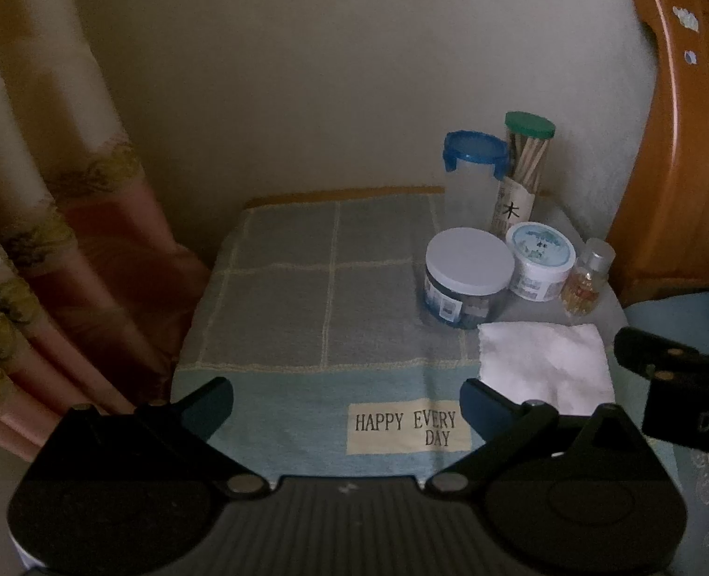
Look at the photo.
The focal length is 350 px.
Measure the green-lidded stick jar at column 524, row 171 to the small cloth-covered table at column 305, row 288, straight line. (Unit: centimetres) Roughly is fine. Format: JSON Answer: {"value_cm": 32}
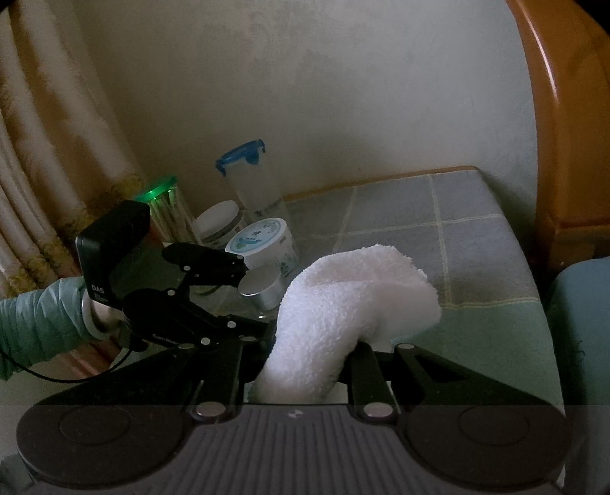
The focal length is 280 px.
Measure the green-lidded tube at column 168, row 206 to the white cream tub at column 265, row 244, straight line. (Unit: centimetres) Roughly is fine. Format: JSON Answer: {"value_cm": 14}
